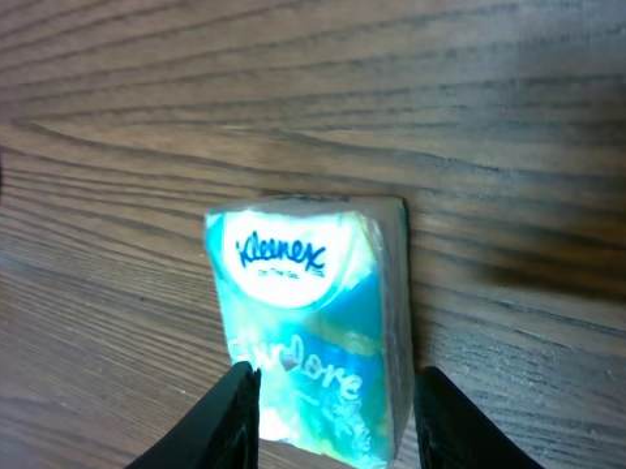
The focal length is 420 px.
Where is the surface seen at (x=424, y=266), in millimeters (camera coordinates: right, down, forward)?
(32, 9, 119)

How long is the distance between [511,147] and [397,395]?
7.0 cm

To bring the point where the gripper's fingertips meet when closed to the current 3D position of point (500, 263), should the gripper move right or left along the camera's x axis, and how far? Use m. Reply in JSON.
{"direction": "right", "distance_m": 0.041}

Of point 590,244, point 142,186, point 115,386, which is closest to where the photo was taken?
point 590,244

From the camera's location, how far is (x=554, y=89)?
0.298 ft

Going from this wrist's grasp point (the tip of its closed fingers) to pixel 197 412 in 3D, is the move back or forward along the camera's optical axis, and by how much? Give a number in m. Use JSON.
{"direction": "back", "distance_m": 0.026}

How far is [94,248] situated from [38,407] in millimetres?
146

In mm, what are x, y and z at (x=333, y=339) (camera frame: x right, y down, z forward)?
(5, 26, 105)

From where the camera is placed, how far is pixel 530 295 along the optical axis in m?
0.106

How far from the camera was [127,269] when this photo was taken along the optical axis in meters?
0.190

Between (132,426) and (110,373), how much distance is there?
0.101 ft

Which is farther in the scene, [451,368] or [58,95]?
[58,95]

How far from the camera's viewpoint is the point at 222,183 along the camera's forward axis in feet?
0.489

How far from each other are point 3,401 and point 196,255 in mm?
237

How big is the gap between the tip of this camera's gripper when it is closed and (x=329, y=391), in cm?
1.7

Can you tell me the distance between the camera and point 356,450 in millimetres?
111

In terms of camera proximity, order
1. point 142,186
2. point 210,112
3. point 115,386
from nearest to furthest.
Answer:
point 210,112 → point 142,186 → point 115,386

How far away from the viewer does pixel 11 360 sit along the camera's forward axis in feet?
0.908

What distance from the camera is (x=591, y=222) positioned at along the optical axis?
9.4 cm

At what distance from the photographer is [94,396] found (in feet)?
0.778

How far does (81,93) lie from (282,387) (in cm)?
14.0

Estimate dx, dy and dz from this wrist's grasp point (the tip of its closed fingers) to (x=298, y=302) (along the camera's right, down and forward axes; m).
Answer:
(-0.011, -0.017, 0.013)

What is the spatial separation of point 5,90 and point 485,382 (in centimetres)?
22.9

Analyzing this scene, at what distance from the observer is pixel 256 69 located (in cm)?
13.0

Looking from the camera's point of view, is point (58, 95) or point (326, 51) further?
point (58, 95)

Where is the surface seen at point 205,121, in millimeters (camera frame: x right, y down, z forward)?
(-36, -38, 145)
